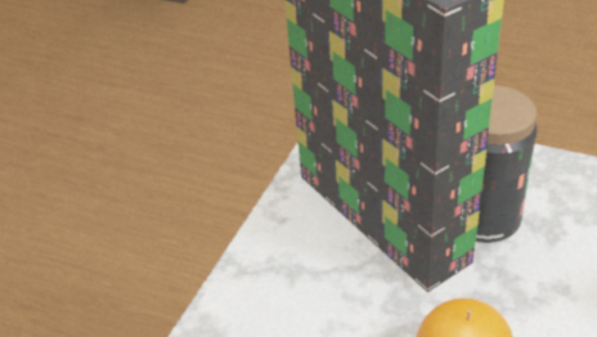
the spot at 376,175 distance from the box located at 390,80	11.0 cm.
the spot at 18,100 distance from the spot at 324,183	189.2 cm.
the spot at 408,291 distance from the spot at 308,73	21.2 cm.
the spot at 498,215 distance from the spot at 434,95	19.1 cm.
